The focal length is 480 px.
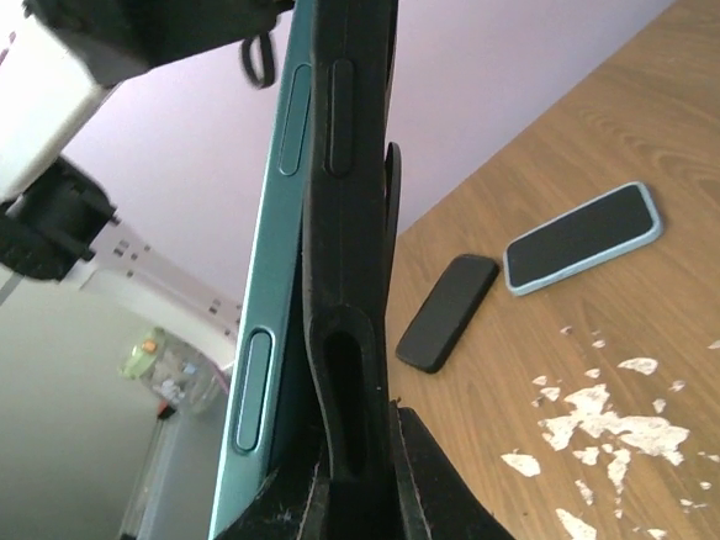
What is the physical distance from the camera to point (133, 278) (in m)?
0.454

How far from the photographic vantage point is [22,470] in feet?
3.574

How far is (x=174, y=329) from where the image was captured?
490mm

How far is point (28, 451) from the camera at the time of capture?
1061 mm

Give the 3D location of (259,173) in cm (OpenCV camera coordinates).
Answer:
(-15.8, -15.2, 75.8)

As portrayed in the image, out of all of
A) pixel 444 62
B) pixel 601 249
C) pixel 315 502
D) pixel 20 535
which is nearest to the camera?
pixel 315 502

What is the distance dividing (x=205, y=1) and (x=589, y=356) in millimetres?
378

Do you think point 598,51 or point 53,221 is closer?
point 53,221

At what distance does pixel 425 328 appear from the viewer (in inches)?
22.08

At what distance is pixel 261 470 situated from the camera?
0.252 ft

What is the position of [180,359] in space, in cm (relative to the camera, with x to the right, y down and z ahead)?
(-32.0, 15.9, 86.0)

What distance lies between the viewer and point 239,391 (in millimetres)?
83

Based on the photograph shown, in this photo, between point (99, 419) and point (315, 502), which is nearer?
point (315, 502)

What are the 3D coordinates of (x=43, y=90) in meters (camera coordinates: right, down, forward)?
(-0.201, -0.114, 0.303)

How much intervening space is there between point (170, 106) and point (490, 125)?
475 millimetres

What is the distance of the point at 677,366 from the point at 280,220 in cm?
36.4

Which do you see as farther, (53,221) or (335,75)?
(53,221)

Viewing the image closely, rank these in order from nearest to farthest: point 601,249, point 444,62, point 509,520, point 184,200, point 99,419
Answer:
point 509,520 < point 601,249 < point 444,62 < point 184,200 < point 99,419

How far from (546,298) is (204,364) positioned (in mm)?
641

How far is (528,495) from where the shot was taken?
36.9 centimetres

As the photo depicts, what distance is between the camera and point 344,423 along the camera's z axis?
0.070 metres

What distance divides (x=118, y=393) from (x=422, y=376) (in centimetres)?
74.7

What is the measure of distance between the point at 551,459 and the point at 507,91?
540mm
